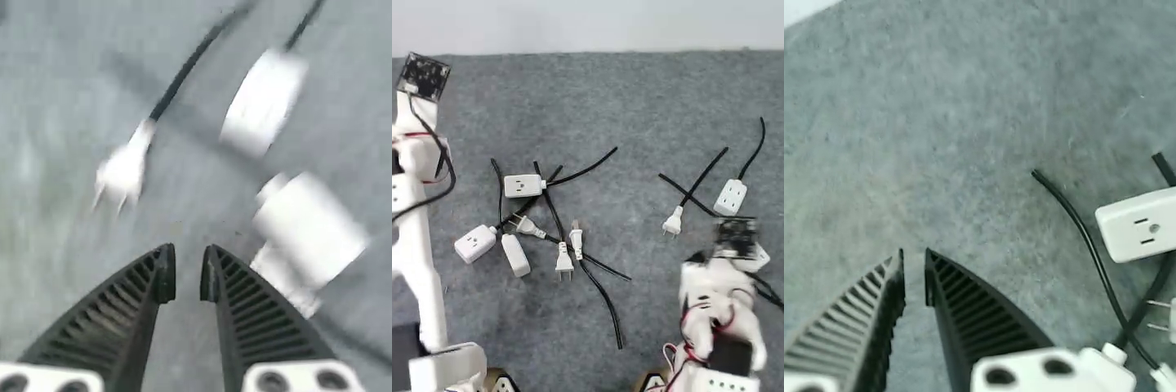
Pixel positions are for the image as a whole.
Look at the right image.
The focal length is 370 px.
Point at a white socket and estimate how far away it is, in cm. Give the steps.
Location: (1149, 222)
Edge pixels: (1144, 194), (1161, 252)
Size in the image = sqrt((1161 - 1144)^2 + (252 - 194)^2) = 60 px
True size ≈ 3.2 cm
Distance = focal length * true size / size in the image = 370 * 3.2 / 60 = 19.7 cm
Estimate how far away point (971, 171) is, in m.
0.26
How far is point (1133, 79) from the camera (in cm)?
24.1
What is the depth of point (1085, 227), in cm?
22.7
